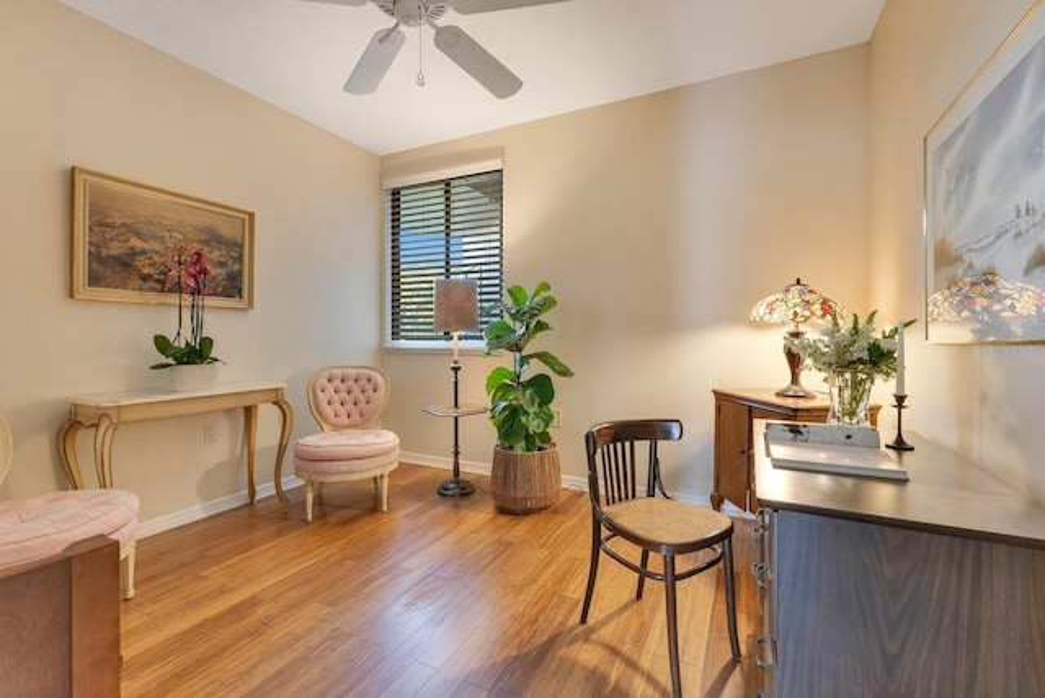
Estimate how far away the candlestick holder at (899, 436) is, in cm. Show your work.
Opposite edges: (907, 395), (899, 452)
True size ≈ 17.6 cm
Size in pixels = √((907 − 899)² + (452 − 395)²) = 58 px
Focal length ≈ 450 px
Depth = focal length × true size ÷ size in pixels = 450 × 17.6 ÷ 58 = 136.6 cm
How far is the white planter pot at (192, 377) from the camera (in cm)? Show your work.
Opposite edges: (168, 378), (217, 375)
True size ≈ 27.3 cm
Size in pixels = √((217 − 168)² + (378 − 375)²) = 49 px
Depth = focal length × true size ÷ size in pixels = 450 × 27.3 ÷ 49 = 250.7 cm
